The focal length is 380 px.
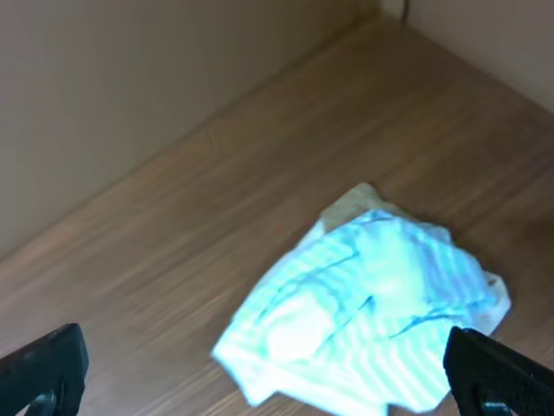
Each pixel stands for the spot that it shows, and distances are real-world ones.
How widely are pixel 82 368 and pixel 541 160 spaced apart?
1.205 feet

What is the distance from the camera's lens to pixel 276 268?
11.67 inches

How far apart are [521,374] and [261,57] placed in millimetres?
371

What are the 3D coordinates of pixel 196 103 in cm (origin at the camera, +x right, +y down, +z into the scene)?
(-8.1, -10.5, 37.7)

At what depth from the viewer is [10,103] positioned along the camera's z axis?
0.274 metres

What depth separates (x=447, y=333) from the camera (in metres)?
0.254

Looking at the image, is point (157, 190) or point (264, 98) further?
point (264, 98)

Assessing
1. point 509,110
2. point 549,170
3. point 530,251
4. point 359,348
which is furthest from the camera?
point 509,110

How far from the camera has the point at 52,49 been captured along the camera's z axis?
264 millimetres

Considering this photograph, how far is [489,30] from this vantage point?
1.146 feet

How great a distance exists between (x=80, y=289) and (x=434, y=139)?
0.359m

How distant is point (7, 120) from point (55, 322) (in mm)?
179

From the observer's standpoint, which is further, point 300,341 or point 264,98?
point 264,98

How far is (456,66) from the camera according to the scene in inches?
15.10

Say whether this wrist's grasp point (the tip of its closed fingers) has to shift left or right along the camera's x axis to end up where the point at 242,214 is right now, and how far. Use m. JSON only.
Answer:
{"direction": "left", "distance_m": 0.031}

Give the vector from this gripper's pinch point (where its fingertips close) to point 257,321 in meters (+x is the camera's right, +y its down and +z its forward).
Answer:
(-0.013, 0.049, 0.180)

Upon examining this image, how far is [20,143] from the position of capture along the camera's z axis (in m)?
0.299

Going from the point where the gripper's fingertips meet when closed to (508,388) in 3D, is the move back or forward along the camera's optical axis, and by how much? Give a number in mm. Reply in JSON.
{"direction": "back", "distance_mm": 22}

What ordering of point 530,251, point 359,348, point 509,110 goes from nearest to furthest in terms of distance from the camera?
point 359,348 < point 530,251 < point 509,110

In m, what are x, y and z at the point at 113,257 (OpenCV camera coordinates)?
(-0.156, 0.047, 0.356)

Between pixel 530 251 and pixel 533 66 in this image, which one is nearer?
pixel 530 251

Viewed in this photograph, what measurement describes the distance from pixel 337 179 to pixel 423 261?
0.386 ft

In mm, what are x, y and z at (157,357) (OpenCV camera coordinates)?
(-98, 122, 305)

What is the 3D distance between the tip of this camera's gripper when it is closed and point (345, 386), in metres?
0.190

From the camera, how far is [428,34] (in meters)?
0.409

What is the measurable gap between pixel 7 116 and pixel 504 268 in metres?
0.396

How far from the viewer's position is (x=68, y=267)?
360mm
